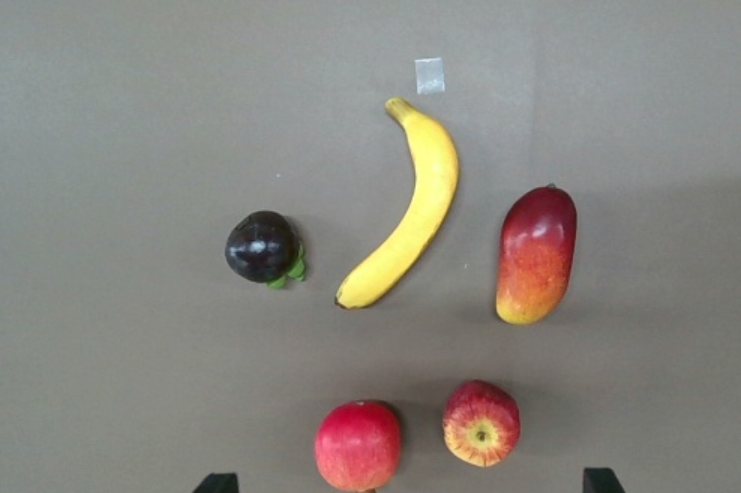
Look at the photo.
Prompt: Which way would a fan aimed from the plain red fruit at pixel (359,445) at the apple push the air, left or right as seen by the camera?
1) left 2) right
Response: 2) right

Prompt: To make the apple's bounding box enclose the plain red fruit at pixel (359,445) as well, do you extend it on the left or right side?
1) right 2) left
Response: 2) left

